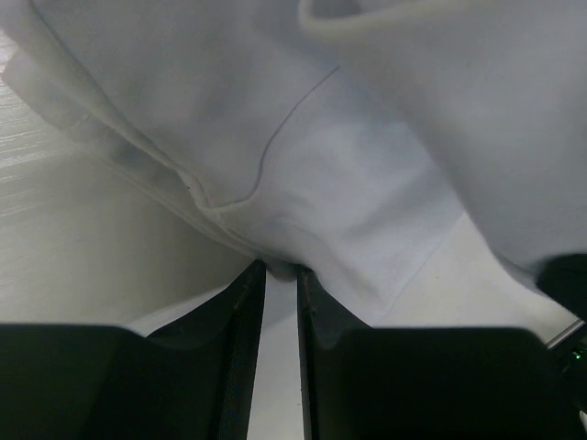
| less depth (the spot at pixel (327,156) vs the spot at pixel (36,62)) | The spot at pixel (36,62) |
| Euclidean distance the spot at pixel (146,291) to the spot at pixel (327,156) | 3.3 inches |
| the spot at pixel (376,187) depth value | 6.3 inches |
| the spot at pixel (198,30) distance from lens | 3.8 inches |
| the spot at pixel (391,335) depth estimate | 1.3 inches |
